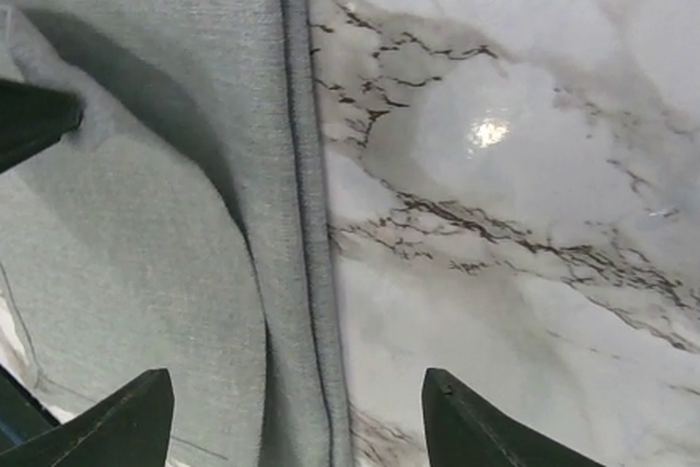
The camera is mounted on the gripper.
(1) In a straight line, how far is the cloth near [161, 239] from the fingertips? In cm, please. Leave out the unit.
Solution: 13.9
